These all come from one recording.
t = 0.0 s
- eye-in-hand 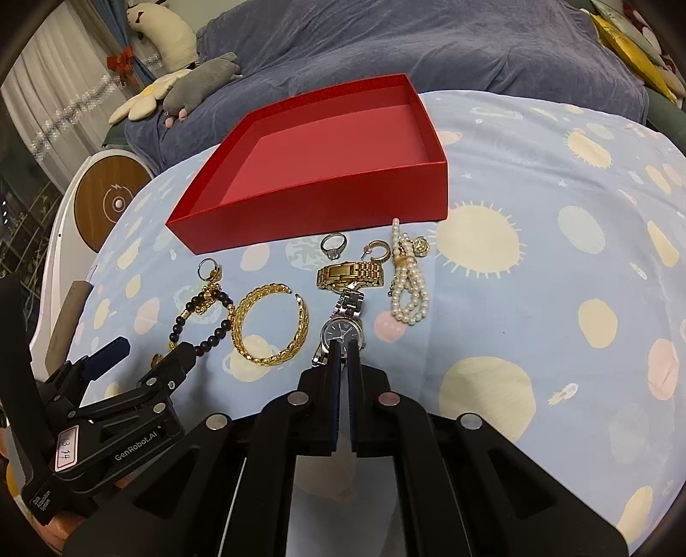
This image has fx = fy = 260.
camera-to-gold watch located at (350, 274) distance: 16.9 centimeters
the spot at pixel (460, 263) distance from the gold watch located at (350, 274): 7.2 centimeters
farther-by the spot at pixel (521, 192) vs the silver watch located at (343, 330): 2.6 centimeters
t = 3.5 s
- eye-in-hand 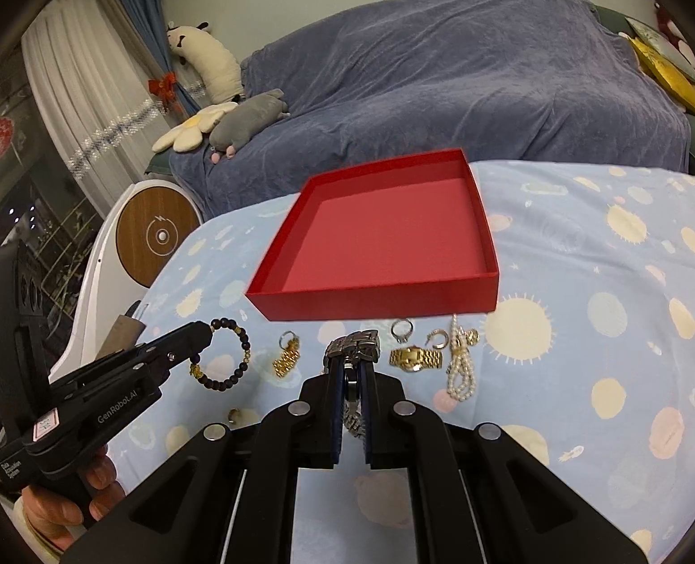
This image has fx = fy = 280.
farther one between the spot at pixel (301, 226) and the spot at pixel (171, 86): the spot at pixel (171, 86)
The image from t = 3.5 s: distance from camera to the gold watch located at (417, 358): 21.3 centimeters
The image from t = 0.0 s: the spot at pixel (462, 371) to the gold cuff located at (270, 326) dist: 12.3 centimeters
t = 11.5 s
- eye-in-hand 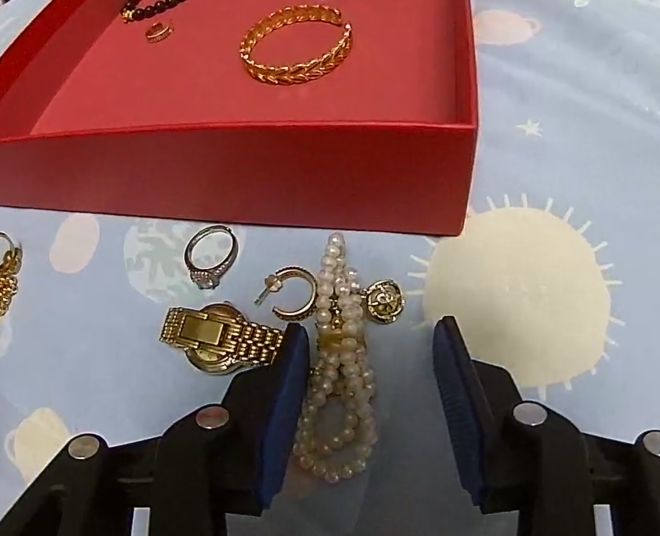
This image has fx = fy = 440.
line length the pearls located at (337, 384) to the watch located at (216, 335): 3.8 centimeters
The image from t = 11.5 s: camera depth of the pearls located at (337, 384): 12.0 centimeters
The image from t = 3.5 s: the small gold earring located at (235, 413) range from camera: 23.8 centimeters
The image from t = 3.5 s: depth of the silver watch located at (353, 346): 12.1 centimeters
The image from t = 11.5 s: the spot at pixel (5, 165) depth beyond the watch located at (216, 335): 2.0 centimeters
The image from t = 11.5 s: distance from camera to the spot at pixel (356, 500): 11.0 centimeters
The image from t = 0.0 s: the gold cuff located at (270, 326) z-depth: 17.1 centimeters
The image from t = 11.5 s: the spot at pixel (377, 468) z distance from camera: 11.3 centimeters
